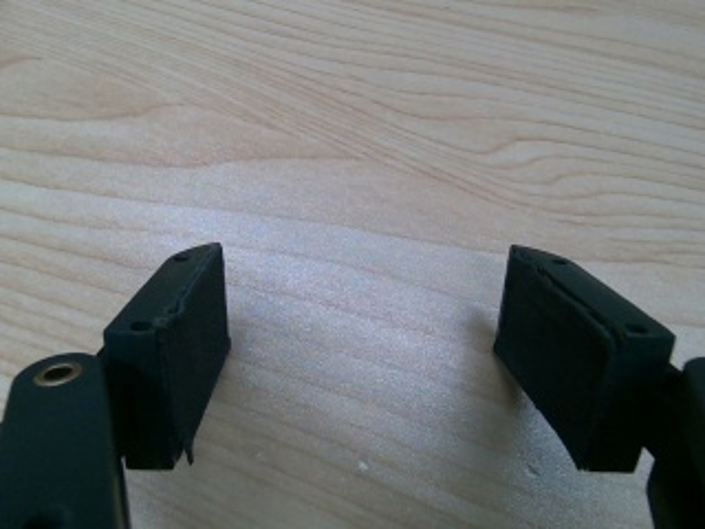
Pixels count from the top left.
From the viewpoint of this photo, the spot at (573, 62) is 18 cm away.
From the camera's viewpoint, the farther of the spot at (589, 307) and the spot at (485, 190) is the spot at (485, 190).
As the crow flies, the spot at (492, 109) to the spot at (485, 190) is 3 cm.
Seen from the camera, the spot at (241, 38) lies at a depth of 18 cm.
Measured point to point, the spot at (254, 221) and the spot at (573, 62) are 13 cm apart.
